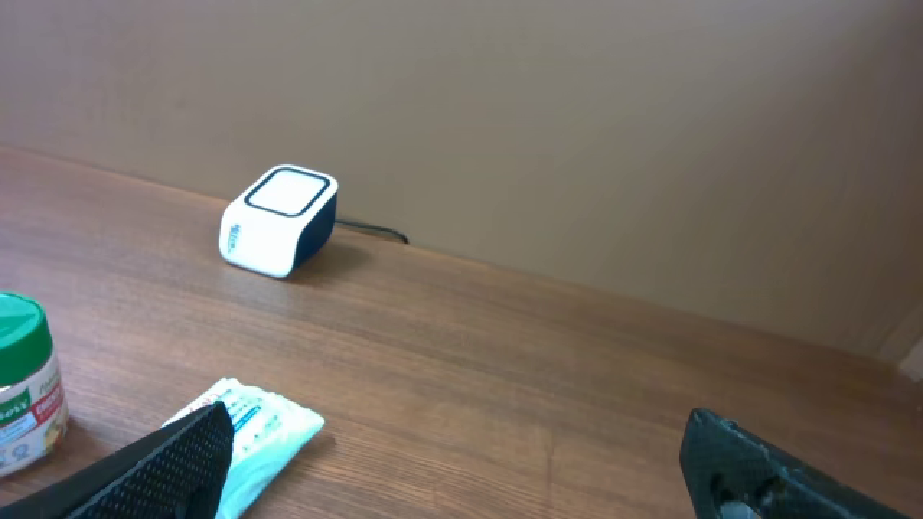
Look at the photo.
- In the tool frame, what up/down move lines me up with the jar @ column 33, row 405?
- down by 101 millimeters
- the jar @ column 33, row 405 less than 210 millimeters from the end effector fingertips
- no
